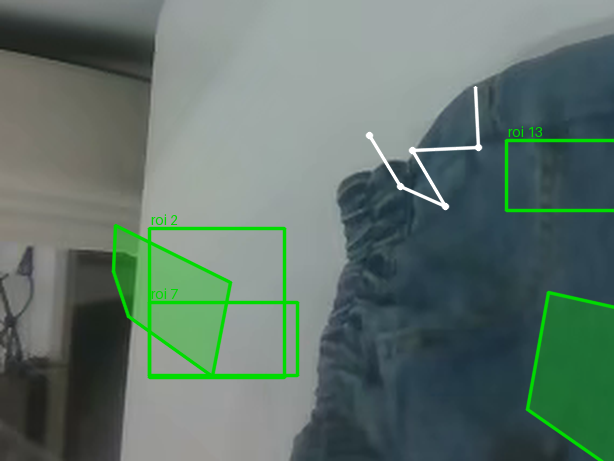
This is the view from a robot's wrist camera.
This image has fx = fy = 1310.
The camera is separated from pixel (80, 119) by 40.1 in.
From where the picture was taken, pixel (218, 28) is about 29.9 in away.
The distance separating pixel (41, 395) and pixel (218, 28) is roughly 36.2 in.
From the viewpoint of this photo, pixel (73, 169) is 40.0 in away.
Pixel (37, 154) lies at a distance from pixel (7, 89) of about 2.1 in.
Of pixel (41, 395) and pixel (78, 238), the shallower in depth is pixel (78, 238).
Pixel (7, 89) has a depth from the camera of 39.1 in.
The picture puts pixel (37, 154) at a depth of 39.6 in.
